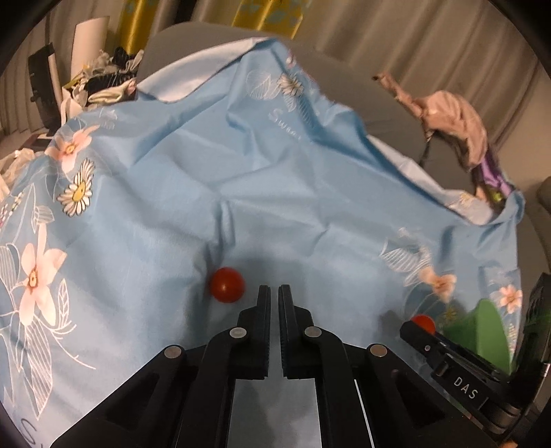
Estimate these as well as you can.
> In this picture, how far from the camera is the spot at [321, 338] (inches)? Just the number.
2.9
> the depth at the spot at [347, 274] (inches)? Just the number.
8.7
> The spot at [412, 271] is how far from the camera (inches)? Just the number.
9.5
> Need depth of the spot at [235, 345] from the camera. Give it in inches. Just the number.
2.7
